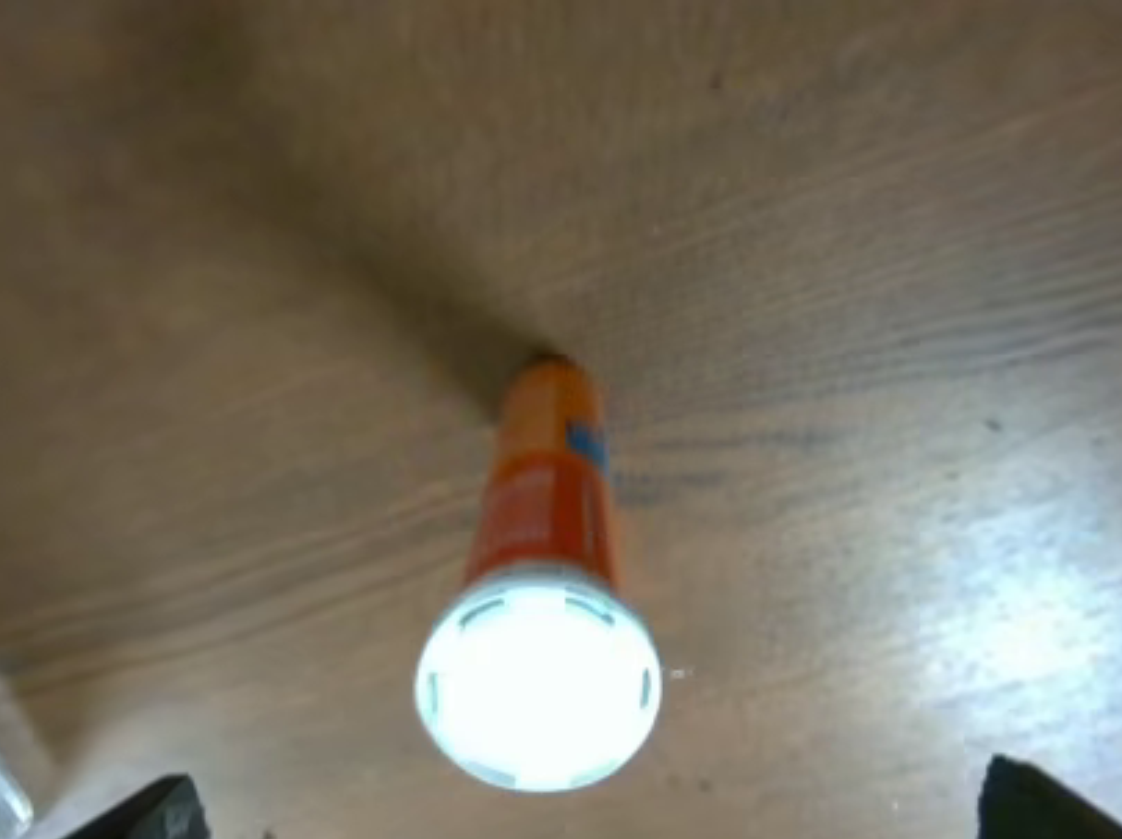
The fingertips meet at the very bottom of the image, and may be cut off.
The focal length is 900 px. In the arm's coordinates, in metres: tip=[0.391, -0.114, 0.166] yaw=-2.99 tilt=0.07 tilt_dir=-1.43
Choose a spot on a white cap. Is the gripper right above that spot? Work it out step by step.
White cap: pixel (538, 665)
Going straight down, the gripper lands at: (557, 670)
Error right in the image ≈ -0.003 m
Error up in the image ≈ 0.001 m
Image right, in the arm's axes = (cos(yaw), sin(yaw)) = (cos(-2.99), sin(-2.99)) = (-0.989, -0.151)
Image up, in the arm's axes = (-sin(yaw), cos(yaw)) = (0.151, -0.989)
Move = error right * image right + error up * image up = -0.003 * (-0.989, -0.151) + 0.001 * (0.151, -0.989) = (0.003, -0.001) m
New position = tip + move = (0.391, -0.114) + (0.003, -0.001) = (0.394, -0.115) m
Length of the move = sqrt(0.003^2 + (-0.001)^2) = 0.003 m
Lined up (within 0.02 m)? 0.003 < 0.02, so yes
